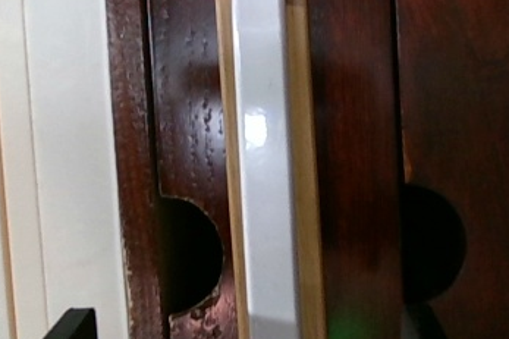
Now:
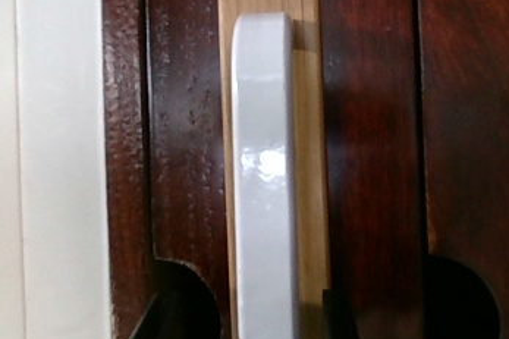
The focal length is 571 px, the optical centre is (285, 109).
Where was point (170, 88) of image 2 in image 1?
[170, 42]
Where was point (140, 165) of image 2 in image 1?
[144, 112]
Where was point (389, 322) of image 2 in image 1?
[371, 243]
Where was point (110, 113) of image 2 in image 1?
[115, 66]
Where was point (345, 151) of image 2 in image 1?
[330, 95]
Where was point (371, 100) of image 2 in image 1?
[353, 49]
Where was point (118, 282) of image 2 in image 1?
[127, 219]
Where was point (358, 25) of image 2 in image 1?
out of view
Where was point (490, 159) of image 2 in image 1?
[457, 99]
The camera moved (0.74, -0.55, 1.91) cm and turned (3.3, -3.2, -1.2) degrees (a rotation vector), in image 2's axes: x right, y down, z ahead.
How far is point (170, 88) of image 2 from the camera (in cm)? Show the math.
Same point in image 1: (170, 42)
Lens distortion: small
Corrected for the turn = (170, 42) rotated by (-3.3, 3.2, 1.2) degrees = (204, 74)
Parallax in x = 204 − 170 = 34 px
Pixels from centre = 204 − 285 = -81 px
Depth = (focal length × move right − pixels from centre × move ahead) / parallax = (571 × 0.74 − (-81) × 1.91) / 34 = (422.54 − (-154.71)) / 34 = 577.25 / 34 = 17.0 cm
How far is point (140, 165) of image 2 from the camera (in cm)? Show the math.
Same point in image 1: (144, 112)
Lens distortion: small
Corrected for the turn = (144, 112) rotated by (-3.3, 3.2, 1.2) degrees = (177, 142)
Parallax in x = 177 − 140 = 37 px
Pixels from centre = 177 − 285 = -108 px
Depth = (focal length × move right − pixels from centre × move ahead) / parallax = (571 × 0.74 − (-108) × 1.91) / 37 = (422.54 − (-206.28)) / 37 = 628.82 / 37 = 17.0 cm
